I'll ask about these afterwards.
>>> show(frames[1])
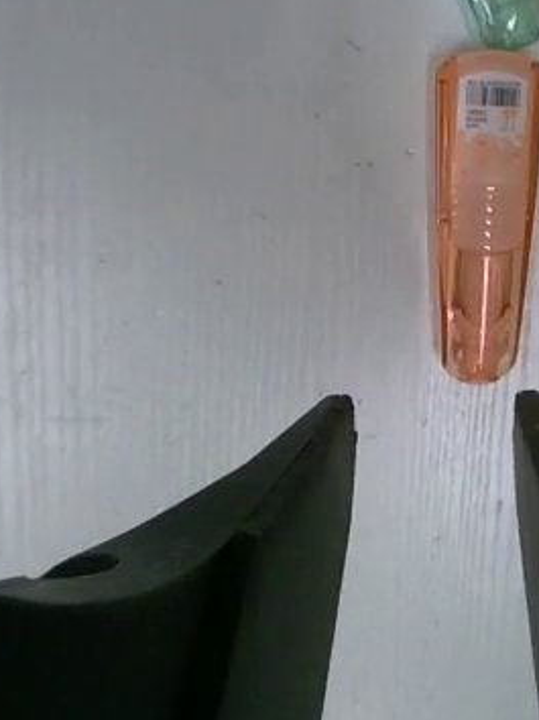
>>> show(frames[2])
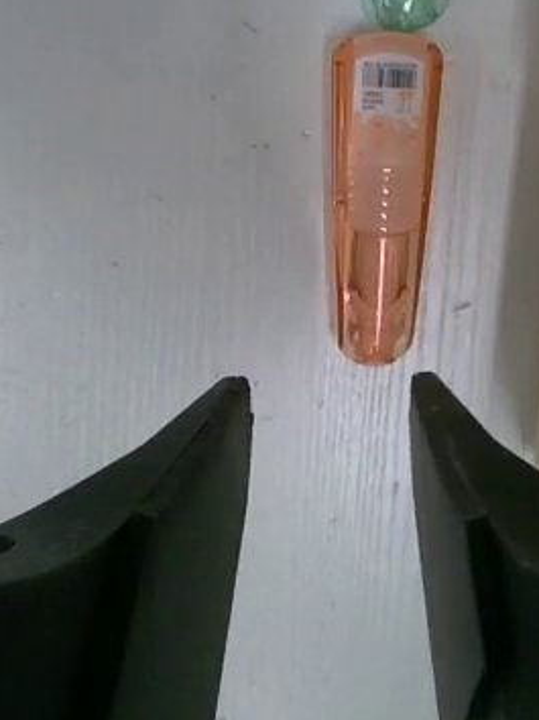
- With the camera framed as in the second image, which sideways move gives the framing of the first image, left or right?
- Left
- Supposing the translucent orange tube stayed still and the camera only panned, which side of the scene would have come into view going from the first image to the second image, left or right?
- Right
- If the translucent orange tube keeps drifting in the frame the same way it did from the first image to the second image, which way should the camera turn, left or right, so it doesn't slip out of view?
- Left
